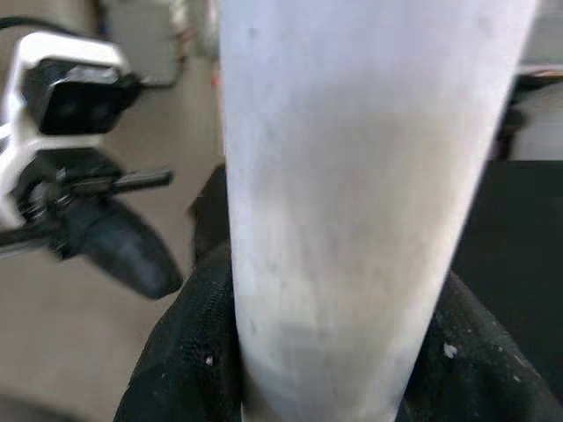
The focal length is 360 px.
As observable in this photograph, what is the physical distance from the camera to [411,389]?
6.7 centimetres

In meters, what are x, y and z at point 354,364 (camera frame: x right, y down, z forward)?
(0.012, 0.026, 0.058)

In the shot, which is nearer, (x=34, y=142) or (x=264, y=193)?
(x=264, y=193)

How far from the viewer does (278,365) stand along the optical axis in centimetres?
6.0

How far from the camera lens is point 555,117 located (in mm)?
827

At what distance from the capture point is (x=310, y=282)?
0.175 feet

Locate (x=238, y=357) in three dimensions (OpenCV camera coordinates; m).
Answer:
(-0.008, 0.028, 0.067)

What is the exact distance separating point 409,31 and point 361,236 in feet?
0.09

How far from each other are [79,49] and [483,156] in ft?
0.64

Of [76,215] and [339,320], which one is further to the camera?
[76,215]

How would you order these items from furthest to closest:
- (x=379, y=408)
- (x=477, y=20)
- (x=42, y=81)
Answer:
(x=42, y=81) → (x=379, y=408) → (x=477, y=20)

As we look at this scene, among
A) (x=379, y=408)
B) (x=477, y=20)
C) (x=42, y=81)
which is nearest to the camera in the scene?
(x=477, y=20)

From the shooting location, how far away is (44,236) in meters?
0.19

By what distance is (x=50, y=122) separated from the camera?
18.4 centimetres

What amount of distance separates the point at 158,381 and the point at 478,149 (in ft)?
0.20

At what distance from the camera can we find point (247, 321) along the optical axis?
0.06 m

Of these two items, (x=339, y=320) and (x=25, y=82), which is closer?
(x=339, y=320)

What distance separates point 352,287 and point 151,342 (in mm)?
36

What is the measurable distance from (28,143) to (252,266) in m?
0.19

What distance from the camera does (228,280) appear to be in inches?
2.76

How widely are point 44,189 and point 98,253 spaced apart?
5.6cm

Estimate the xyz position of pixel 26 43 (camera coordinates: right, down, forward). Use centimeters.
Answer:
(-11.8, -7.6, 16.5)

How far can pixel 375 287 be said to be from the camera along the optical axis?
0.175 ft
